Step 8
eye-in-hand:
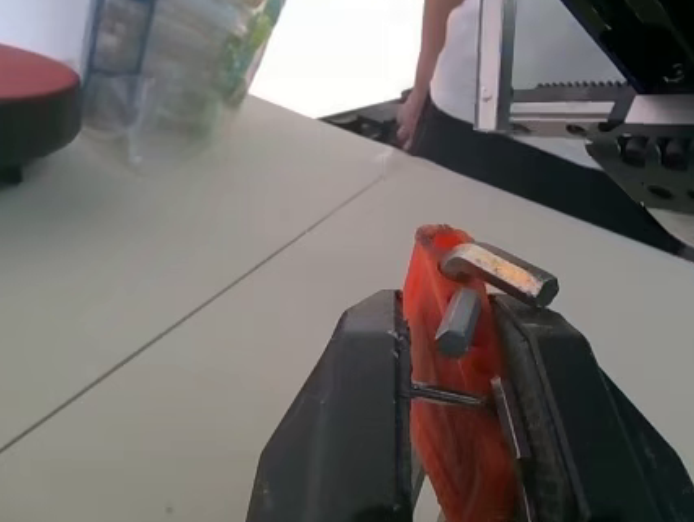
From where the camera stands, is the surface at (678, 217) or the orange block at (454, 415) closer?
orange block at (454, 415)
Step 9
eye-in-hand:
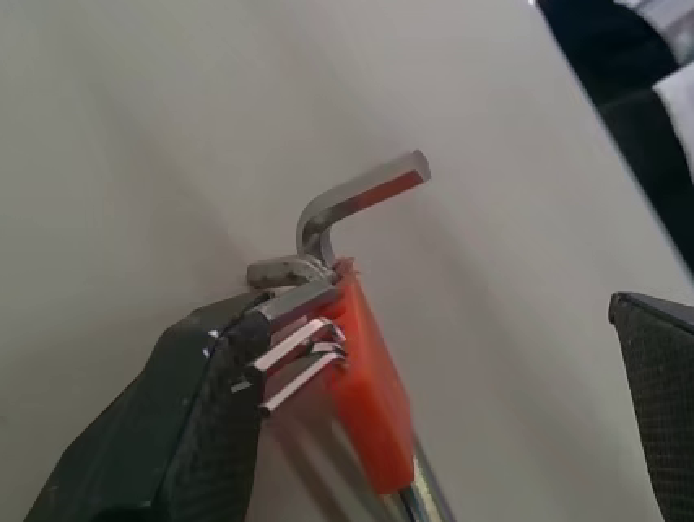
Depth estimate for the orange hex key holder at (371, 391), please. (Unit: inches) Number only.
3.8
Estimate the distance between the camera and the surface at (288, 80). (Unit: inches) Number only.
6.0
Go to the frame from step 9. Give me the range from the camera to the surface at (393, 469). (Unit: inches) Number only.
3.9
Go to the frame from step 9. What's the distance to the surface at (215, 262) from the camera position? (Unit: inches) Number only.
4.1
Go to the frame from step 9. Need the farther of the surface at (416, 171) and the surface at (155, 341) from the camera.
surface at (416, 171)
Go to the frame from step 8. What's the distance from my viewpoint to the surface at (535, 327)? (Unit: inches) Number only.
3.1
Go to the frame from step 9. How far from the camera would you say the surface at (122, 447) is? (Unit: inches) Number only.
2.5
